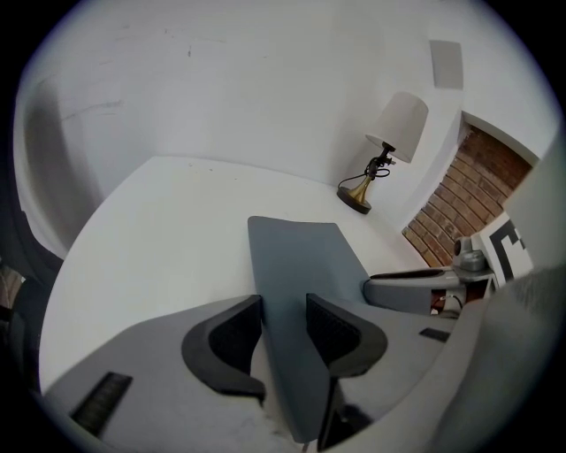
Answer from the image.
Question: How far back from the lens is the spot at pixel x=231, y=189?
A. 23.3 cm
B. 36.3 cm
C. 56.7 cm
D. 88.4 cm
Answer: A.

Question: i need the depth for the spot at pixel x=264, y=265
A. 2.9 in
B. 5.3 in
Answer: B.

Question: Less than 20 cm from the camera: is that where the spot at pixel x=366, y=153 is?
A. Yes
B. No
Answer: B.

